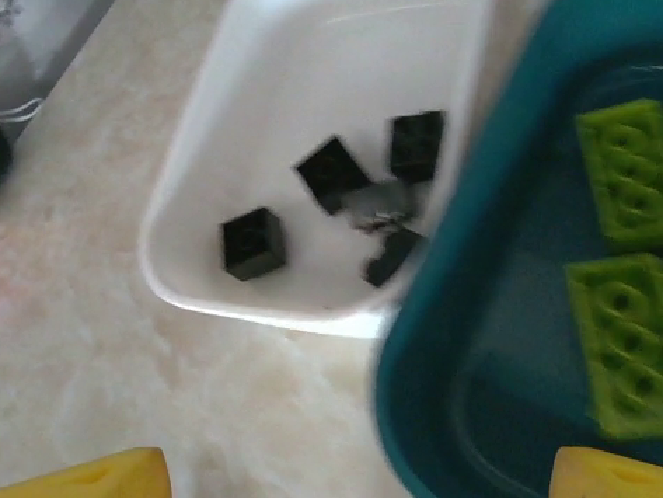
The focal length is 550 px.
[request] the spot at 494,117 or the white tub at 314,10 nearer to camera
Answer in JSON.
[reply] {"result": "spot at 494,117"}
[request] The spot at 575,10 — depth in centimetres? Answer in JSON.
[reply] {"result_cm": 23.9}
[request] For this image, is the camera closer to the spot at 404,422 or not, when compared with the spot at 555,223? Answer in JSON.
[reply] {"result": true}
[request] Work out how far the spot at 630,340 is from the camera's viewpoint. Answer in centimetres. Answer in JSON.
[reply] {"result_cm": 19.6}
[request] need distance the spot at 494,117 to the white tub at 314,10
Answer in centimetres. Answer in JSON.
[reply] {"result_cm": 20.1}
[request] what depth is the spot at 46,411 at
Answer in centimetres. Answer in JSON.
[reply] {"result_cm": 36.1}
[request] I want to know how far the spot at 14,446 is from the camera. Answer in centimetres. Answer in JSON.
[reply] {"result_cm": 36.0}
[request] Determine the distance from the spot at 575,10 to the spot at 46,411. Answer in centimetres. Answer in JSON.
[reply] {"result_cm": 37.9}
